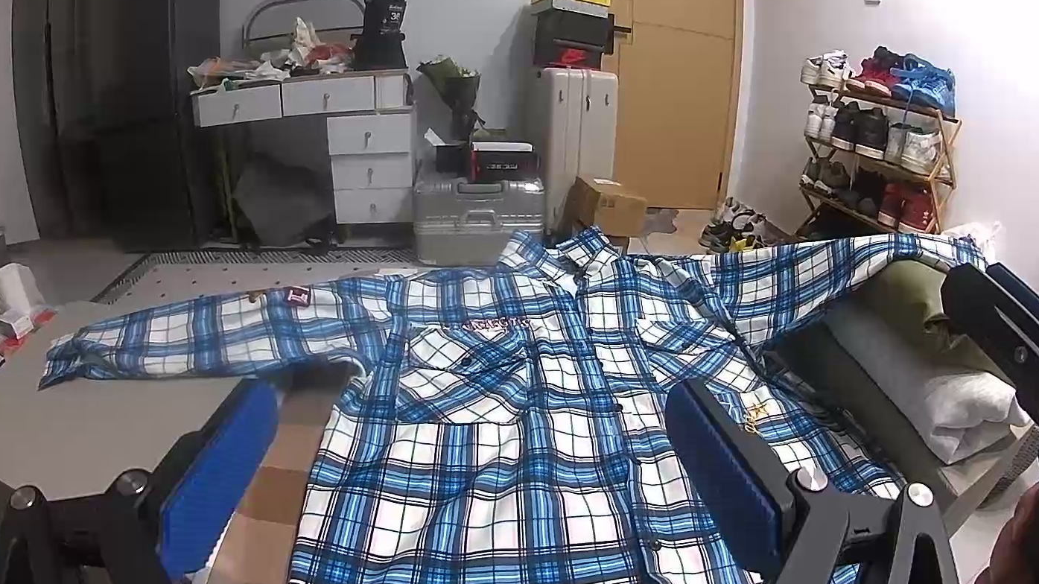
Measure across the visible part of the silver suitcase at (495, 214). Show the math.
Real size ≈ 46.2 cm
Opposite edges: (413, 214), (544, 214)
Size in pixels = 544 − 413 = 131 px
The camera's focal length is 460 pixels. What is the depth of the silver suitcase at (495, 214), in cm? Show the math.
Distance from the camera = focal length × real size / size in pixels = 460 × 46.2 / 131 = 162.2 cm
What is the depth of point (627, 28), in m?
2.002
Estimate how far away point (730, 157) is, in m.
2.256
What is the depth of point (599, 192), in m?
1.508
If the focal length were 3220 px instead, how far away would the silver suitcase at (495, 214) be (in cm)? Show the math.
Distance from the camera = focal length × real size / size in pixels = 3220 × 46.2 / 131 = 1135.6 cm
